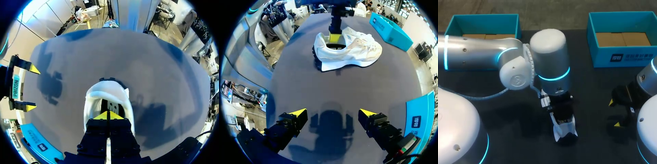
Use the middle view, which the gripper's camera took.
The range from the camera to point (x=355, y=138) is 7 in.
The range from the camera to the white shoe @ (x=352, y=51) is 7 in.
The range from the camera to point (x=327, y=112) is 8 in.
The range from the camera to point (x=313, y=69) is 10 in.
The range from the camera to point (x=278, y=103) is 8 in.
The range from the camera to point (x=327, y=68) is 10 in.
